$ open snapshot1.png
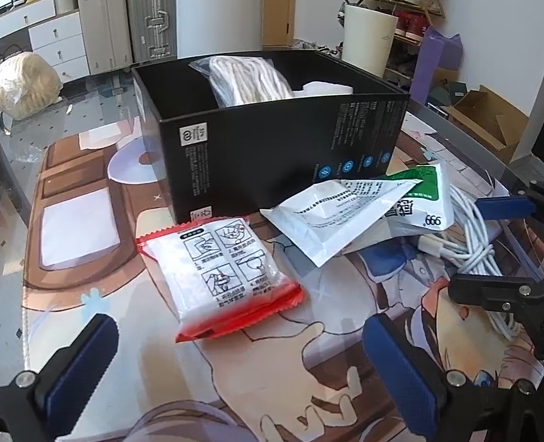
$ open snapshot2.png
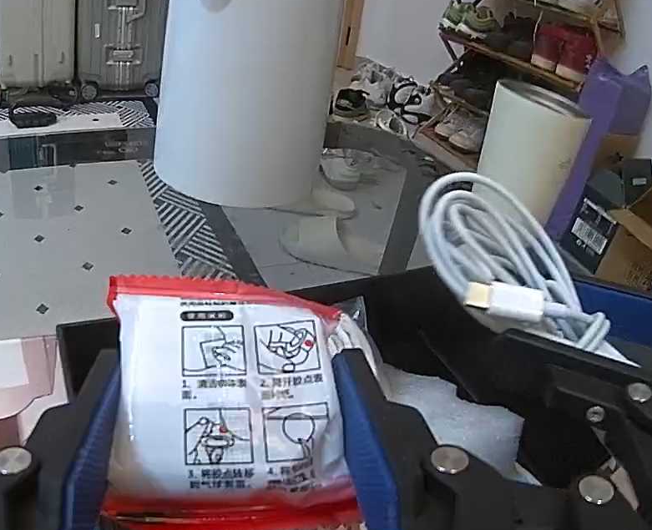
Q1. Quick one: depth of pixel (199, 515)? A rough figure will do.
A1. Looking through the camera, pixel (199, 515) is about 98 millimeters away.

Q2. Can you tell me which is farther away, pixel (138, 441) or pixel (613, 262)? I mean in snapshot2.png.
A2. Of pixel (138, 441) and pixel (613, 262), the more distant from the viewpoint is pixel (613, 262).

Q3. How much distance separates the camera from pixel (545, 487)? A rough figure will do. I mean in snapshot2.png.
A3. Pixel (545, 487) appears at a camera distance of 80 millimeters.

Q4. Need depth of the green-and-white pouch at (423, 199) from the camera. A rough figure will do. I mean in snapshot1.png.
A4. In camera coordinates, the green-and-white pouch at (423, 199) has a depth of 137 millimeters.

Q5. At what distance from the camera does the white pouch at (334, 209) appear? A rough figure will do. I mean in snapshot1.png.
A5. The camera sees the white pouch at (334, 209) at a depth of 157 millimeters.

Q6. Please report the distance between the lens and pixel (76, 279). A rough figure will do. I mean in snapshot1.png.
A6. The distance from the camera to pixel (76, 279) comes out to 135 millimeters.

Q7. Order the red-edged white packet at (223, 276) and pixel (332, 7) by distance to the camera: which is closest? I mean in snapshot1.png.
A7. Comparing the red-edged white packet at (223, 276) and pixel (332, 7), the smaller distance from the camera belongs to the red-edged white packet at (223, 276).

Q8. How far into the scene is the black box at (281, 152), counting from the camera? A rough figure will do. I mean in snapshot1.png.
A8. Looking through the camera, the black box at (281, 152) is about 159 millimeters away.

